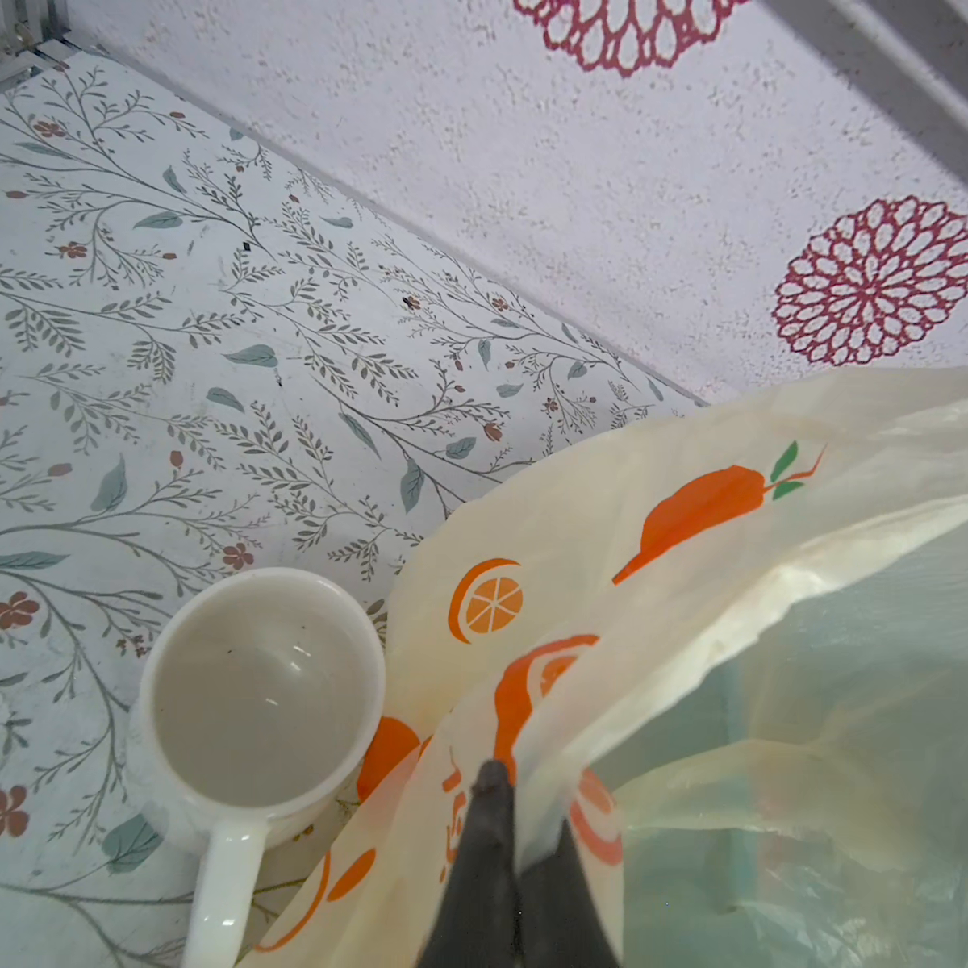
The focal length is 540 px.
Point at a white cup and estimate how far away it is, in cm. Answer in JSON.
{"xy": [255, 714], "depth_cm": 25.5}
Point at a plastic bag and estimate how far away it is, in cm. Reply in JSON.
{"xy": [799, 576], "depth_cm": 8.3}
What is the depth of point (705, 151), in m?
0.457
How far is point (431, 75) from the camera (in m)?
0.446
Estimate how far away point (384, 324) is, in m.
0.426
